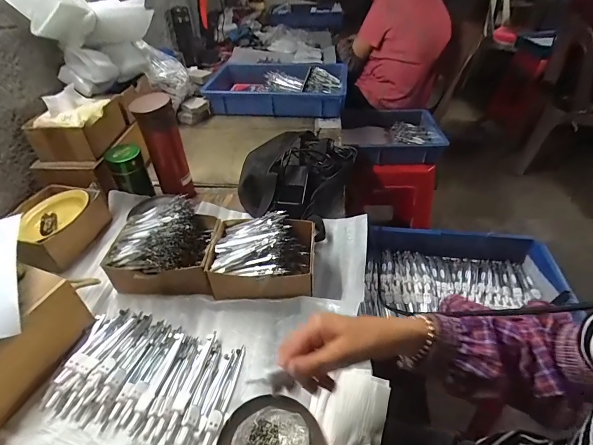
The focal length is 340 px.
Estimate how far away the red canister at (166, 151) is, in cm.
68.9
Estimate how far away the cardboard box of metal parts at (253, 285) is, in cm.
55.3
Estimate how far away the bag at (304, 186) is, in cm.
73.0
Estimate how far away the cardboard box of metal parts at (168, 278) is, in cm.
56.1
